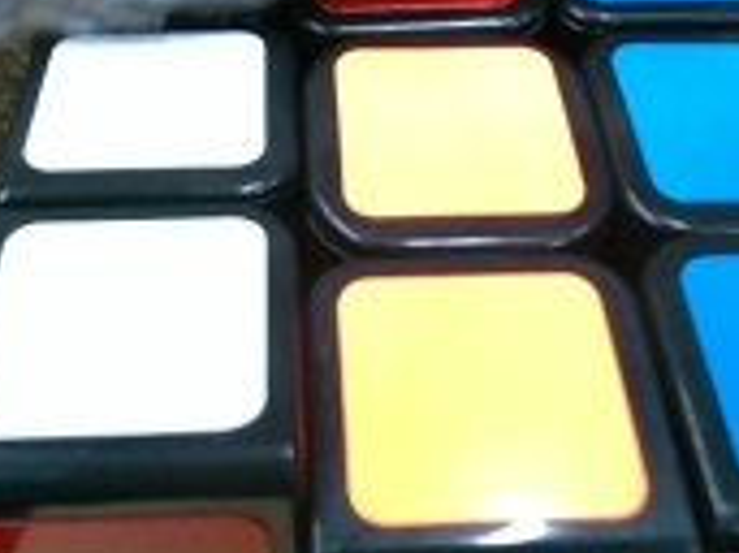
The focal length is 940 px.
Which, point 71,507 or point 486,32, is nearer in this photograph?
point 71,507

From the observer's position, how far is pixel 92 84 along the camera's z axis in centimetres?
7.4

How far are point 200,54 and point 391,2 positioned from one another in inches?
0.66

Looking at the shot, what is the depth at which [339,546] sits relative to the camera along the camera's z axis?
0.05 m

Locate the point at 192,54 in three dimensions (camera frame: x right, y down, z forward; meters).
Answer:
(-0.014, -0.018, 0.076)

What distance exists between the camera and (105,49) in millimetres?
76

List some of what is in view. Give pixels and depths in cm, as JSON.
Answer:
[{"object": "colour puzzle cube", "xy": [473, 378], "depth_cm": 6.0}]

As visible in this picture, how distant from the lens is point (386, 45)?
8.0cm

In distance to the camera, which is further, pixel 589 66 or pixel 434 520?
pixel 589 66

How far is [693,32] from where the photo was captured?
80 mm

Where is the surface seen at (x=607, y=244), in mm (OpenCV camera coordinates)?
(18, -2, 72)

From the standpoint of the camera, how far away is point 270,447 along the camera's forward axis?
0.05m

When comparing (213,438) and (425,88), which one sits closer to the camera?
(213,438)

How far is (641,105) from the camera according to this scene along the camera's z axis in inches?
2.95

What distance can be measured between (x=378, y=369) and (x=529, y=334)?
0.034ft

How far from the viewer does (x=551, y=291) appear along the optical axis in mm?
65
